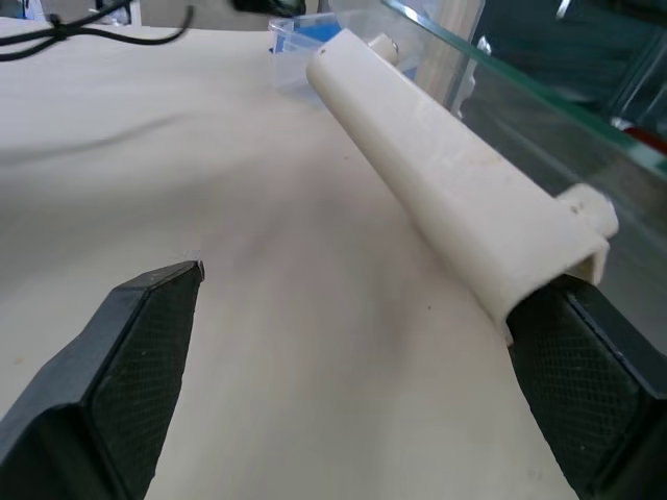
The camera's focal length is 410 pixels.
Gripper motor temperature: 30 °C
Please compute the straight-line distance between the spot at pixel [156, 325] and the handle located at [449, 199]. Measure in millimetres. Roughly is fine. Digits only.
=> 65
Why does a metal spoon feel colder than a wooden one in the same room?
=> Metal conducts heat away from your hand faster than wood does.
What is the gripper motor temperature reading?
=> 30 °C
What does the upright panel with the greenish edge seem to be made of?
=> Clear glass or plastic
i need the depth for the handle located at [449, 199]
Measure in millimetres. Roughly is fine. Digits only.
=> 92
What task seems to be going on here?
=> The gripper seems to be grasping or moving a long white object with a channel-like shape.
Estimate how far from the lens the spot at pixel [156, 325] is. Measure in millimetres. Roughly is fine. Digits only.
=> 74
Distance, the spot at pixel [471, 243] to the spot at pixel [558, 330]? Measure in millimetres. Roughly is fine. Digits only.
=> 23
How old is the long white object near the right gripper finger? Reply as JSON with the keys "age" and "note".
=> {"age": null, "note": "The photo can't show how old it is."}
